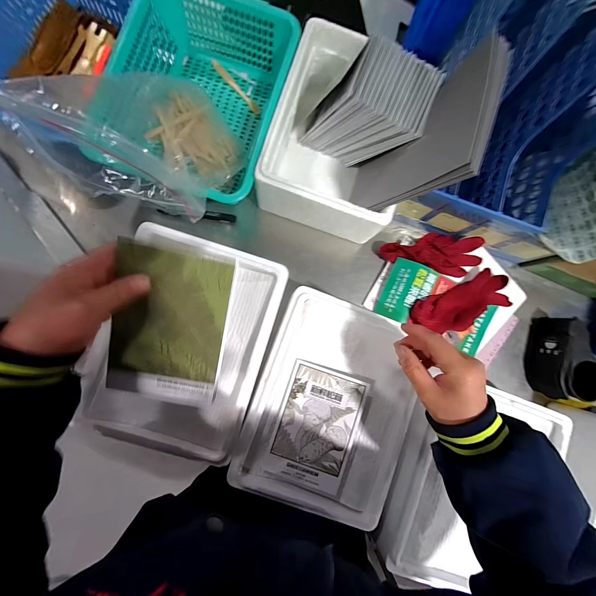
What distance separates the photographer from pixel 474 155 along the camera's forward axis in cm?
29.3

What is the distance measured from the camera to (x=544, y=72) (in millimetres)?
417

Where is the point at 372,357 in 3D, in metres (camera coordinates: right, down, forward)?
(0.115, 0.091, 0.409)

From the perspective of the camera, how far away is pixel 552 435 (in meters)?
0.43

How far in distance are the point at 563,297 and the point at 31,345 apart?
2.838 ft

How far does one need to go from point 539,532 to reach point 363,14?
2.802ft

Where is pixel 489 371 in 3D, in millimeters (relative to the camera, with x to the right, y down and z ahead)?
(398, 153, 548)

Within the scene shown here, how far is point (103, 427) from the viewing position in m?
0.36

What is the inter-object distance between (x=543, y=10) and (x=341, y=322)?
0.48 meters

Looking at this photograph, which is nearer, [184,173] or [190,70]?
[184,173]

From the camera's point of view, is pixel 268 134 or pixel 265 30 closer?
pixel 268 134

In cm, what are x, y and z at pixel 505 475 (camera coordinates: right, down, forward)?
(18.8, 16.1, 24.0)

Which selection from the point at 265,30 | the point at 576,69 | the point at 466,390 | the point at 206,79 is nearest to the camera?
the point at 466,390

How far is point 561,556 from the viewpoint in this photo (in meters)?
0.22

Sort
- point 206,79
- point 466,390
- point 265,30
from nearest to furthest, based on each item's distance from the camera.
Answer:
point 466,390 → point 265,30 → point 206,79

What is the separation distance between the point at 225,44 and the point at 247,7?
3.09 inches

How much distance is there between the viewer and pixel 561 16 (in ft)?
1.02

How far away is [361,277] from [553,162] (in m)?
0.38

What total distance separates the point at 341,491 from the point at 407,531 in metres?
0.11

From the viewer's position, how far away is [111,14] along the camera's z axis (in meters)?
0.50

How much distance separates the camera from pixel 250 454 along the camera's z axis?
386 millimetres

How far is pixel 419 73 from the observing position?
40.2cm

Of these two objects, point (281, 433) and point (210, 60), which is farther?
point (210, 60)
